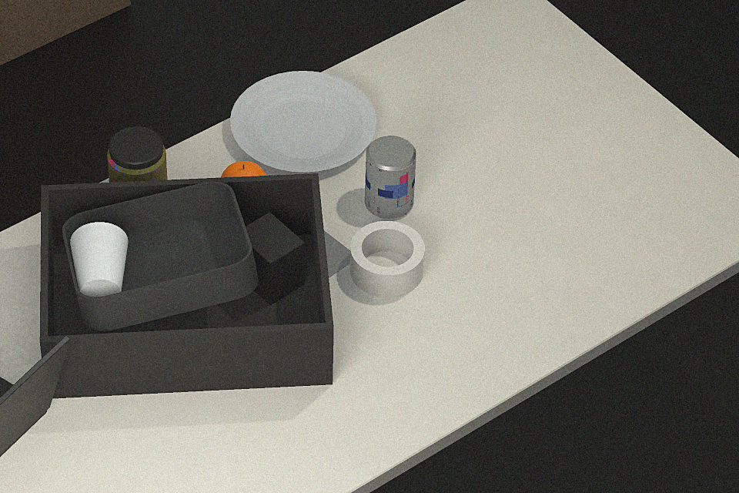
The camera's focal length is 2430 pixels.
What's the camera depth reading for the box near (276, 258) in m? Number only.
3.4
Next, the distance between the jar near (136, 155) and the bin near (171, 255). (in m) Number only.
0.2
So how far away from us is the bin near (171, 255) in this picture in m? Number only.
3.5
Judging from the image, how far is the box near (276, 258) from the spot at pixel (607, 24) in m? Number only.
1.9
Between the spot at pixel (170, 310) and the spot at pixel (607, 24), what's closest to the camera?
spot at pixel (170, 310)
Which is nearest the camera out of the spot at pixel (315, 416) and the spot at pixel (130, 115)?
spot at pixel (315, 416)
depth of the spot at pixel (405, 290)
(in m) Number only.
3.5
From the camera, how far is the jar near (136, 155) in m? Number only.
3.6
